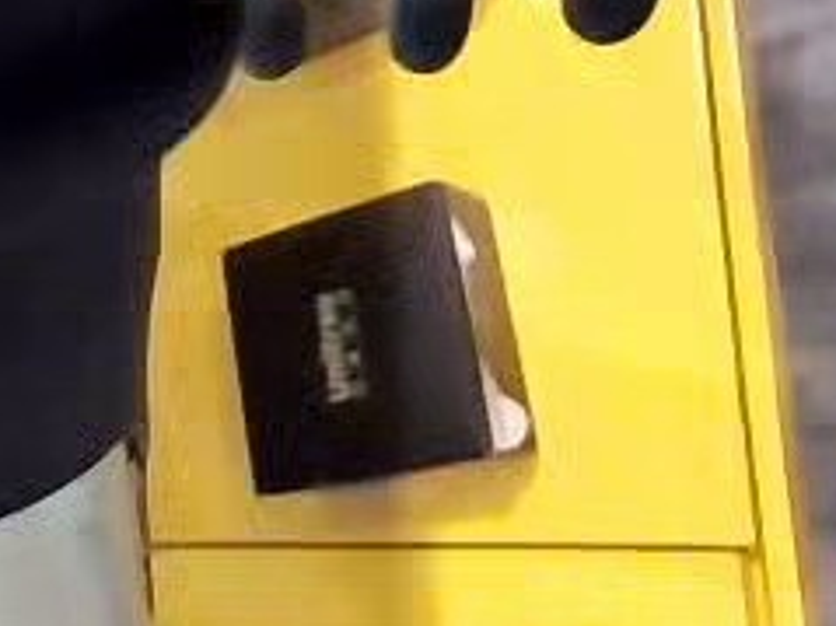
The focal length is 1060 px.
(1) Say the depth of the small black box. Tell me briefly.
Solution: The depth is 417 mm.
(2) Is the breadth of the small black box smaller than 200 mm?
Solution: yes
